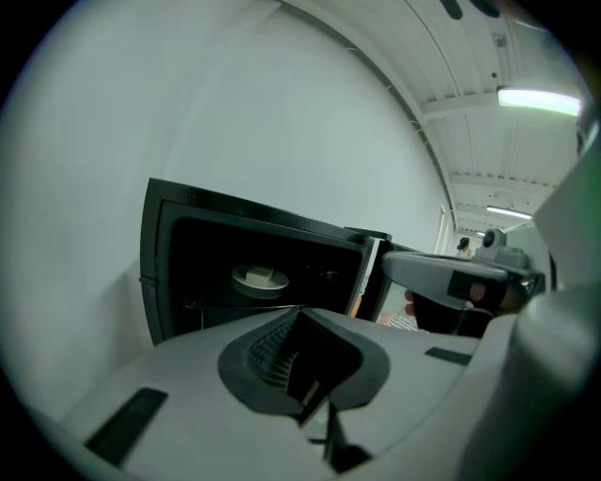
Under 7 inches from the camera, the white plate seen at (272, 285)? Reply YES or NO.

NO.

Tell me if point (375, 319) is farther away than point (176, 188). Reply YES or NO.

YES.

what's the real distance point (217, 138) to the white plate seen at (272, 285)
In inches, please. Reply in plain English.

The segment joining point (217, 138) and the white plate seen at (272, 285) has a length of 23.8 inches.

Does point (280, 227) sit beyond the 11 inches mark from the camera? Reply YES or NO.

NO.

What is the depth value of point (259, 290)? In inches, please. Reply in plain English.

The estimated depth of point (259, 290) from the camera is 11.4 inches.

